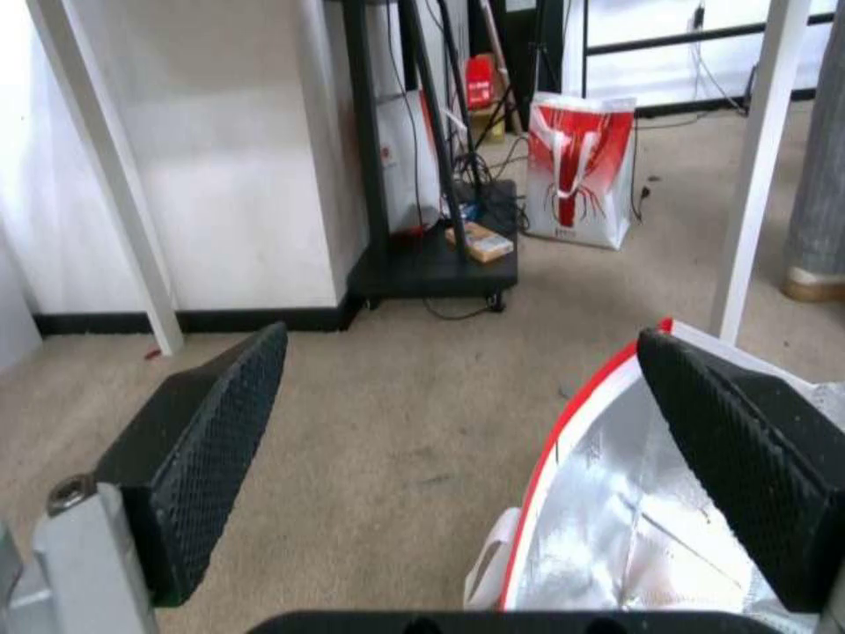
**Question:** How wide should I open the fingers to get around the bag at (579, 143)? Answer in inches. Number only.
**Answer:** 11.3

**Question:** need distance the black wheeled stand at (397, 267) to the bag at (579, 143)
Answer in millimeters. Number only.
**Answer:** 566

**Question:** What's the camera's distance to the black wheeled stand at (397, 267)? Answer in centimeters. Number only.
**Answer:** 109.5

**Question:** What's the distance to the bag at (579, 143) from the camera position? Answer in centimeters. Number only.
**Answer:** 117.0

